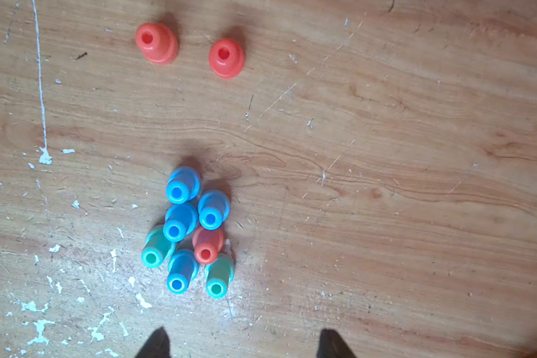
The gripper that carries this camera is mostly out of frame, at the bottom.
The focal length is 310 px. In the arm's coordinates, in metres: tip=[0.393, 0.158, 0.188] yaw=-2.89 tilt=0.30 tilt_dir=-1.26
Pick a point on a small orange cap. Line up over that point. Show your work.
Small orange cap: at (154, 37)
Where the gripper would land: (251, 200)
Gap right in the picture ≈ -0.064 m
Gap up in the picture ≈ 0.112 m
Picture right, in the arm's axes = (cos(yaw), sin(yaw)) = (cos(-2.89), sin(-2.89)) = (-0.969, -0.249)
Picture up, in the arm's axes = (-sin(yaw), cos(yaw)) = (0.249, -0.969)
Move = gap right · picture right + gap up · picture up = -0.064 · (-0.969, -0.249) + 0.112 · (0.249, -0.969) = (0.090, -0.093) m
Target = tip + move = (0.393, 0.158) + (0.090, -0.093) = (0.483, 0.065) m
Length of the move = √(0.090² + (-0.093)²) = 0.129 m
Lined up already (within 0.02 m)? 0.129 ≥ 0.02, so no
